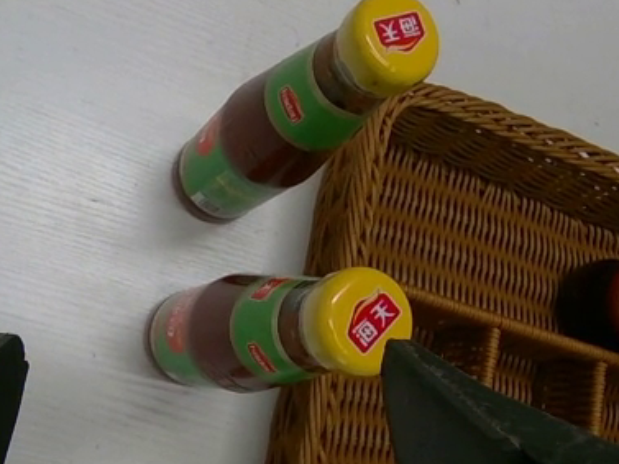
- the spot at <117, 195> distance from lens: 36 centimeters
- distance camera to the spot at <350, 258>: 35 centimeters
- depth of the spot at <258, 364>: 23 centimeters
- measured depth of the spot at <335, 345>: 19 centimeters
